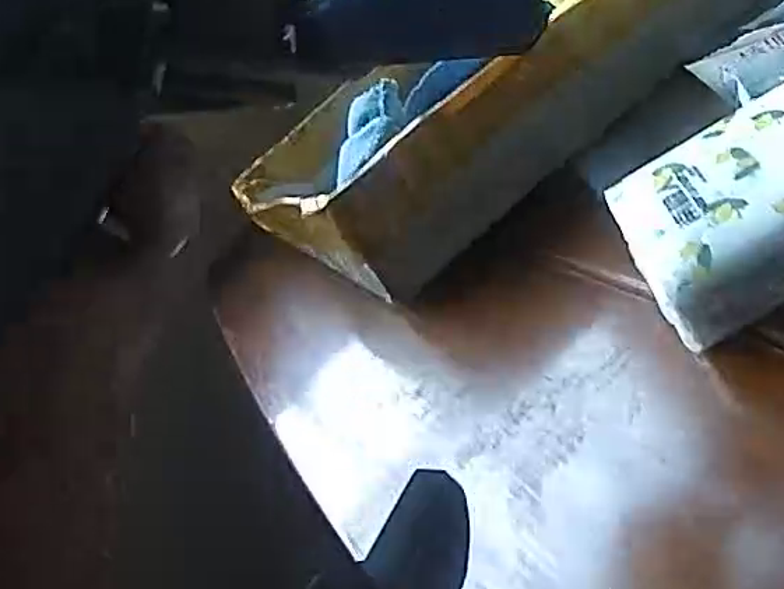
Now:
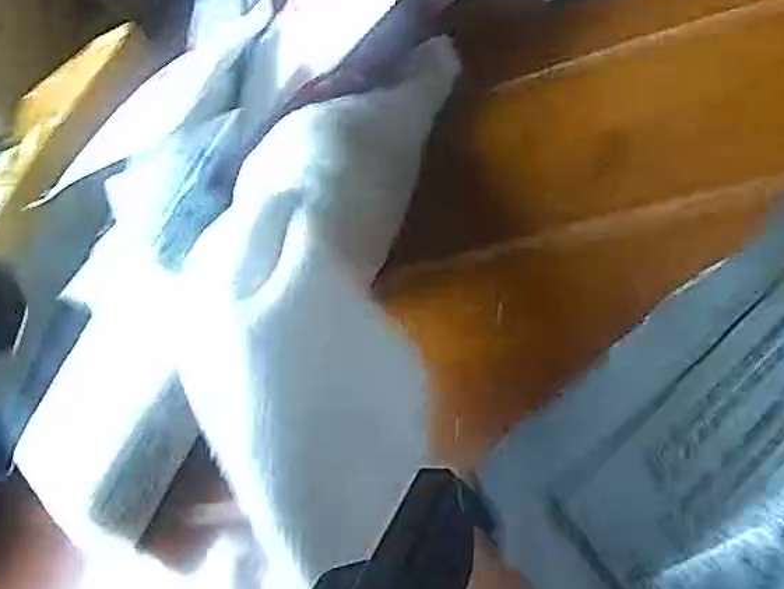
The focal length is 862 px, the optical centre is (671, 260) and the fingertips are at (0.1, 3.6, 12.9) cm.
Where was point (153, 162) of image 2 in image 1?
out of view
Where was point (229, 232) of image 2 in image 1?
out of view
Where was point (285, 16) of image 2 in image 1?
out of view
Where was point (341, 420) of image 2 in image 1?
out of view
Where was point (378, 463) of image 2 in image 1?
out of view
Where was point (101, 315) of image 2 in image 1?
[764, 104]
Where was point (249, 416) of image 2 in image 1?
out of view
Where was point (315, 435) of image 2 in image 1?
out of view
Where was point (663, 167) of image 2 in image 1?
out of view
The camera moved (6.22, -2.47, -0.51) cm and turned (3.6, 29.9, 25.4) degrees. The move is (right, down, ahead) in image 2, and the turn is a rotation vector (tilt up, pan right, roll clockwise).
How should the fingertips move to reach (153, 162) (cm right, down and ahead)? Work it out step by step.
Same point in image 1: out of view, so can't triangulate
Depth by eye ≈ 22.0 cm
Right of the camera ≈ -15.3 cm
Down from the camera ≈ -2.9 cm
From the fingertips = (right, down, depth) − fingertips = (-15.3, -2.9, 22.0) − (0.1, 3.6, 12.9) = (-15.4, -6.5, 9.1) cm
Between the fingers? no
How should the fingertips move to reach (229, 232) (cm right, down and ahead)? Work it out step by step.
Same point in image 1: out of view, so can't triangulate
Depth by eye ≈ 15.4 cm
Right of the camera ≈ -8.7 cm
Down from the camera ≈ -0.6 cm
From the fingertips = (right, down, depth) − fingertips = (-8.7, -0.6, 15.4) − (0.1, 3.6, 12.9) = (-8.8, -4.2, 2.5) cm
Between the fingers? no
